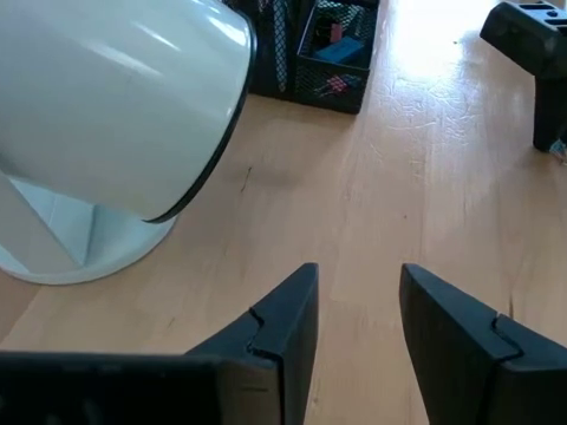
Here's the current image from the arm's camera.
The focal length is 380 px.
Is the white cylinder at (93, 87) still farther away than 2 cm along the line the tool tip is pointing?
Yes.

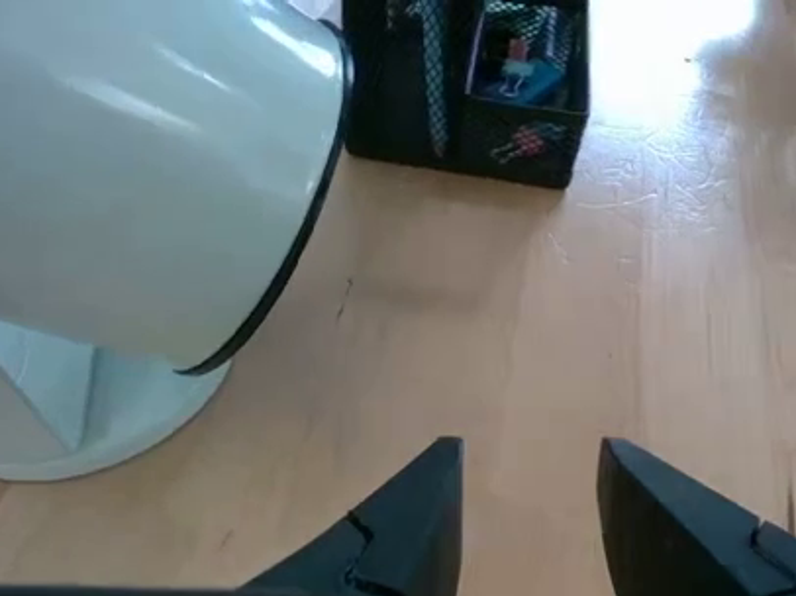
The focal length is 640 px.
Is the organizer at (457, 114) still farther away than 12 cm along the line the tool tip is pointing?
Yes.

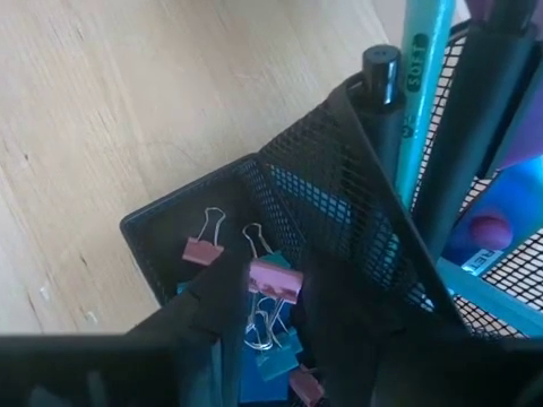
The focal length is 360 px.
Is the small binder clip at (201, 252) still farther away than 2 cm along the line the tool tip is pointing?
Yes.

